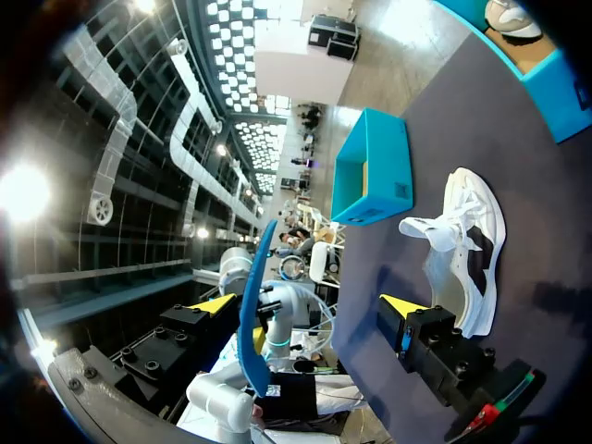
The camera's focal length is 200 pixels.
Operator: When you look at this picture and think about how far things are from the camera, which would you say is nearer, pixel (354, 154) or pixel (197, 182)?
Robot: pixel (354, 154)
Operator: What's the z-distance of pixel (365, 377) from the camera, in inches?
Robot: 19.9 in
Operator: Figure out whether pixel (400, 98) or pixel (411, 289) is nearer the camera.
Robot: pixel (411, 289)
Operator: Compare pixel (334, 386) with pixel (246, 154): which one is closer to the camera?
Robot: pixel (334, 386)
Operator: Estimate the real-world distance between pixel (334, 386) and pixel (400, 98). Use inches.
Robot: 114.4 in
